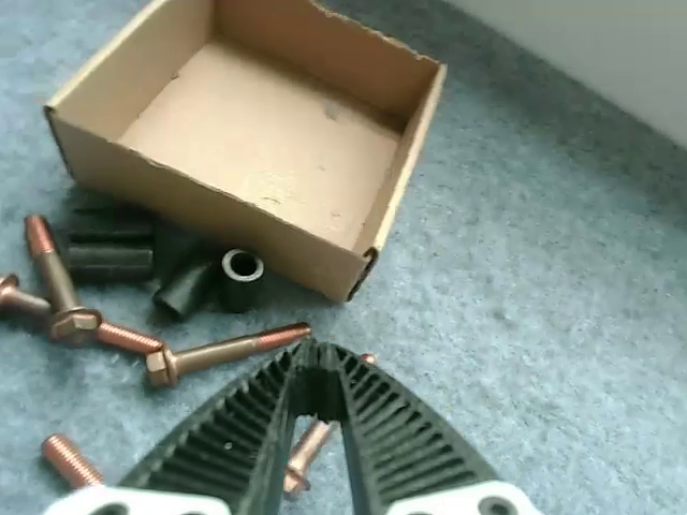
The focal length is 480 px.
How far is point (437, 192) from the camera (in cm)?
30.8
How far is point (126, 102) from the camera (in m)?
0.250
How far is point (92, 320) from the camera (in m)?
0.192
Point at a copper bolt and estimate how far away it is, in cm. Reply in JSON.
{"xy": [167, 365], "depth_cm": 19.9}
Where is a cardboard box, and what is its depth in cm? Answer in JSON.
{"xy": [263, 122], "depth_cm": 29.2}
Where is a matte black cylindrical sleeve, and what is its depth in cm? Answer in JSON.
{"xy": [242, 267], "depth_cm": 22.2}
